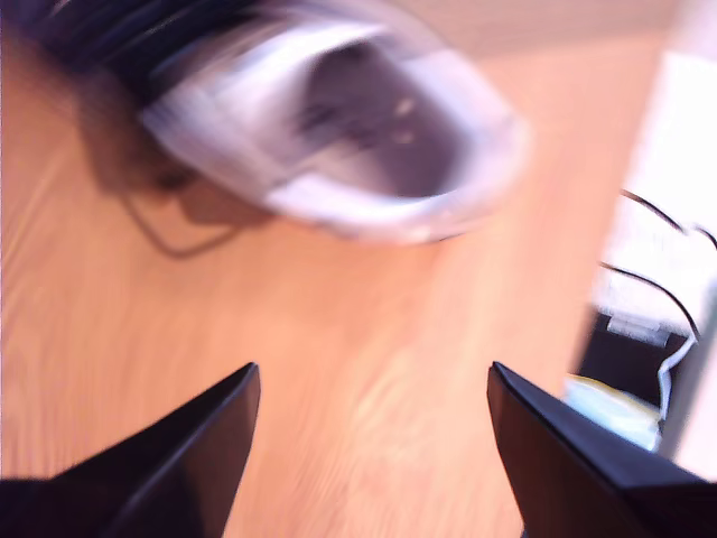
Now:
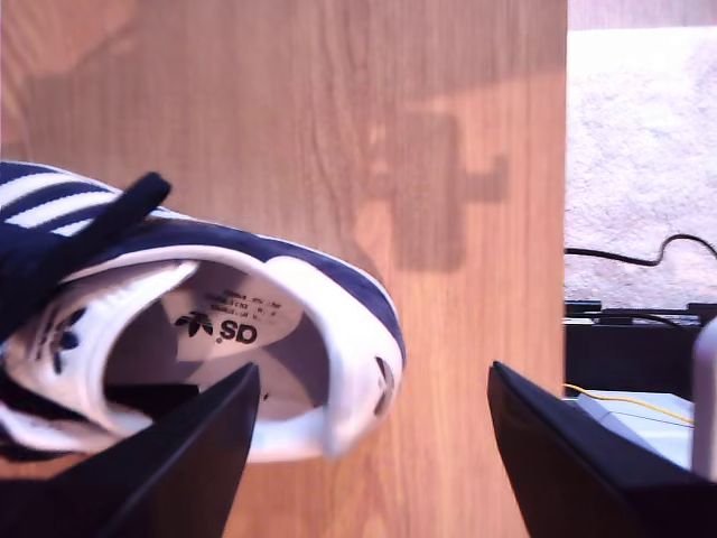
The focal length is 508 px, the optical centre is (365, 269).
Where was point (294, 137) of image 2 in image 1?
out of view
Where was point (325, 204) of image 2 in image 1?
hidden
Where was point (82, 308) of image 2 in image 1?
[246, 47]
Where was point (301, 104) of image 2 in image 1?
out of view
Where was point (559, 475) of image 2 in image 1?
on the gripper
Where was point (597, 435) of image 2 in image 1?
on the gripper
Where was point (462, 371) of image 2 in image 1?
[515, 248]
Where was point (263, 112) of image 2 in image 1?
out of view
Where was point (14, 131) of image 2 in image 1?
out of view
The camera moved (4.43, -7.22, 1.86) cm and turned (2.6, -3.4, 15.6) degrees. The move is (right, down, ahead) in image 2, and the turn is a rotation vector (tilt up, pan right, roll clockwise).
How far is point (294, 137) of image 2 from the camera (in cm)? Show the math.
Same point in image 1: out of view, so can't triangulate
Depth by eye ≈ 25.3 cm
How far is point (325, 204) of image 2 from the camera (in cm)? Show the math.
Same point in image 1: hidden, so can't triangulate
Depth by eye ≈ 25.2 cm
